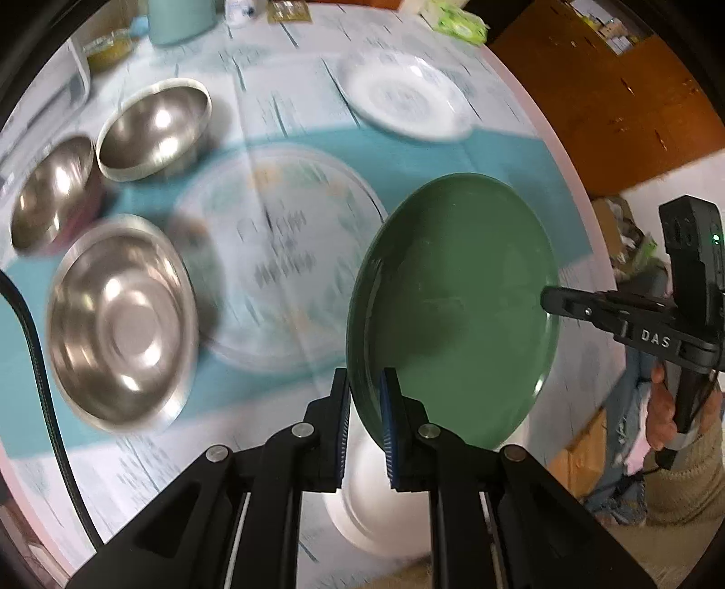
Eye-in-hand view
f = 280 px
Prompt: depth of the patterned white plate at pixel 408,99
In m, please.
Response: Roughly 0.291 m

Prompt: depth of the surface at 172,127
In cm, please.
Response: Roughly 19.2 cm

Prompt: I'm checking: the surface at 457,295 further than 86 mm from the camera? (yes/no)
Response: Yes

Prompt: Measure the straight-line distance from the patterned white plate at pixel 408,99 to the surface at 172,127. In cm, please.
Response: Roughly 28.9 cm

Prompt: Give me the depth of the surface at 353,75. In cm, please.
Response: Roughly 27.2 cm

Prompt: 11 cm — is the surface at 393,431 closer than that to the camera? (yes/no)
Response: Yes

